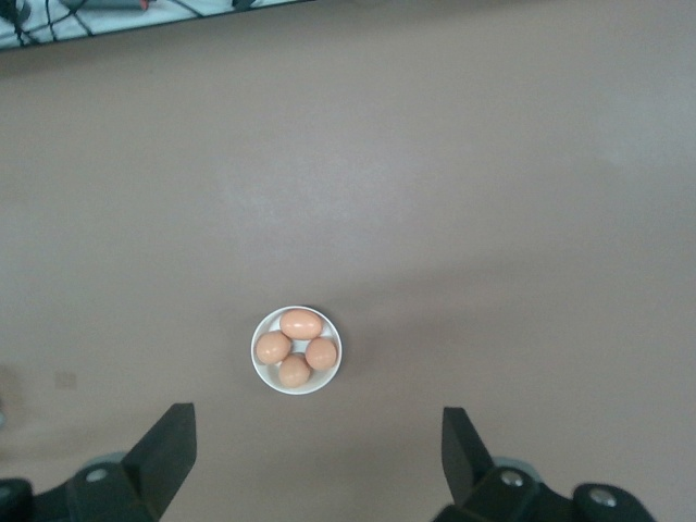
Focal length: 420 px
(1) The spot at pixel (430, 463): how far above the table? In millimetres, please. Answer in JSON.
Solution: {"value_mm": 0}
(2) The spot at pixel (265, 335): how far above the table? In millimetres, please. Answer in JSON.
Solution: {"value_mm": 35}
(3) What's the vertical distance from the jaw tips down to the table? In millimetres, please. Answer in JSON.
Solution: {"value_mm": 433}
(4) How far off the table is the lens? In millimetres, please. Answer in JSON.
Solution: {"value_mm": 592}
